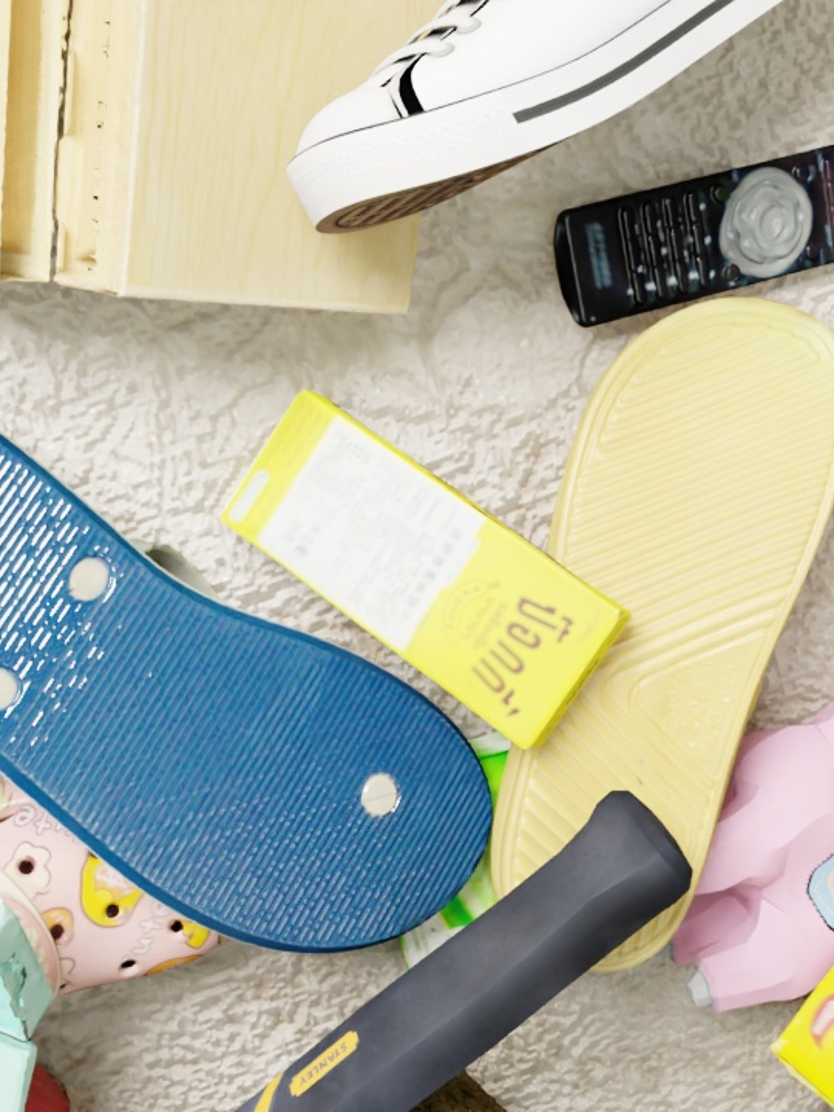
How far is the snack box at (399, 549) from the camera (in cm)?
52.3
